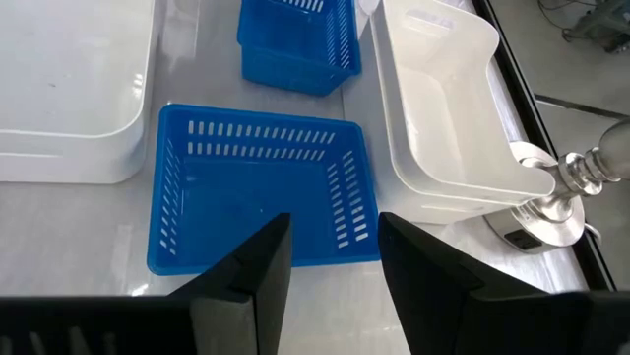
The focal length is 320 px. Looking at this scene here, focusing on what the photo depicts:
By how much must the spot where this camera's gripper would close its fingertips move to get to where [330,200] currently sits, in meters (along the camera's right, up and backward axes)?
(0.005, -0.004, -0.177)

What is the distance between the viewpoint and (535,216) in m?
0.321

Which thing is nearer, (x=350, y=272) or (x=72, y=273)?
(x=72, y=273)

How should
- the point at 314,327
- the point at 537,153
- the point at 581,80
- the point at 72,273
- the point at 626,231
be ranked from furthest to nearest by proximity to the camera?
the point at 581,80
the point at 626,231
the point at 537,153
the point at 314,327
the point at 72,273

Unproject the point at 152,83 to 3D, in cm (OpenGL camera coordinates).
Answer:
(-13.5, 7.8, -26.8)

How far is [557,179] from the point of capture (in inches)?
12.56

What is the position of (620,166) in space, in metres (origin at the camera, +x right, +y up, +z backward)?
(0.264, 0.008, -0.272)

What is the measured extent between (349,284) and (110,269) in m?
0.176

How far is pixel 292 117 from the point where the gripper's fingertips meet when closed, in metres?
0.154

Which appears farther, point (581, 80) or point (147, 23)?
point (581, 80)

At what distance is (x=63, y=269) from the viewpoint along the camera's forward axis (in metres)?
0.203

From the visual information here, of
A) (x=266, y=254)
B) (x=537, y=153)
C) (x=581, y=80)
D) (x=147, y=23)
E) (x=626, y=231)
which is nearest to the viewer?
(x=266, y=254)

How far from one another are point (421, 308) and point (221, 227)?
196 mm

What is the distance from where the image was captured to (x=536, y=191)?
252mm

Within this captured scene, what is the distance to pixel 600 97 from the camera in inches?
91.14

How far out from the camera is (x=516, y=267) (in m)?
0.331

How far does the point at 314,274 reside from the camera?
258mm

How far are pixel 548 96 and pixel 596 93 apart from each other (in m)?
0.573

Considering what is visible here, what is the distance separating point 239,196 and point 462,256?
211 millimetres

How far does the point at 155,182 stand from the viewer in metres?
0.191

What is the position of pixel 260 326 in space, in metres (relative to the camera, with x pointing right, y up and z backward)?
(-0.010, -0.030, -0.063)

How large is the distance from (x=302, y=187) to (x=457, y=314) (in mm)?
227

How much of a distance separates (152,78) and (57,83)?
69 millimetres

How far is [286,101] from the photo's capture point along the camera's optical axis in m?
0.324

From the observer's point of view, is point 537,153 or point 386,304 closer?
point 386,304

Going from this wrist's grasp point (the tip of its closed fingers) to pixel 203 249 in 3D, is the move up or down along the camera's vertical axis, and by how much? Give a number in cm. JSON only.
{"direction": "down", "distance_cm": 3.6}

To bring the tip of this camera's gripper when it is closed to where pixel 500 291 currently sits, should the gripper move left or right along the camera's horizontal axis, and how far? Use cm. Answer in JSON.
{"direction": "right", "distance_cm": 2.4}
